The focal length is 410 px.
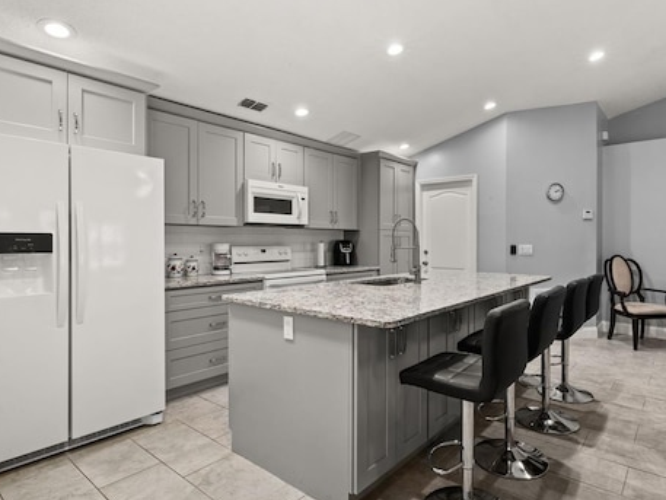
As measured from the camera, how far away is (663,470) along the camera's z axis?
2026 millimetres

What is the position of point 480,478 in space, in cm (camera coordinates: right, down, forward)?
(76, 118, 205)

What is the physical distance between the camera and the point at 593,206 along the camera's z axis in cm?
474

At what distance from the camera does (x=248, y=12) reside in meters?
2.71

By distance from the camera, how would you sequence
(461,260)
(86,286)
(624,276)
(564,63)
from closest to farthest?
(86,286) → (564,63) → (624,276) → (461,260)

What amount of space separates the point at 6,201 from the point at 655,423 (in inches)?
162

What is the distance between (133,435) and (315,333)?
1.64 m

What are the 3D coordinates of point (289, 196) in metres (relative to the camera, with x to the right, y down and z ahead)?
(-0.45, -0.58, 4.53)

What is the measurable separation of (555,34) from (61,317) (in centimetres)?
419

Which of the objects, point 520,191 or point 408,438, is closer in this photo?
point 408,438

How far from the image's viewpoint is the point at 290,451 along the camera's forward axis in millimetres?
2085

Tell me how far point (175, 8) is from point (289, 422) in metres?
2.43

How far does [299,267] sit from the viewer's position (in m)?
5.12

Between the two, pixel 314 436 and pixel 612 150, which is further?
pixel 612 150

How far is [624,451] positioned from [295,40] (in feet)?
11.3

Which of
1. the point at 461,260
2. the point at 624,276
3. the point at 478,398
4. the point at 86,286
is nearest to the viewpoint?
the point at 478,398

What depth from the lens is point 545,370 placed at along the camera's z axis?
256cm

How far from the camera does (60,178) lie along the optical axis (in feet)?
8.17

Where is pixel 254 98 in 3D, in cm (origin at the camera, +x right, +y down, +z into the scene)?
(-68, -136, 383)

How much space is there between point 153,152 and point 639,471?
158 inches

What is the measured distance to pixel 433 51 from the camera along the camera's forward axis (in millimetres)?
3466

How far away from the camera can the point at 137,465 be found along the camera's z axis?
2361 millimetres
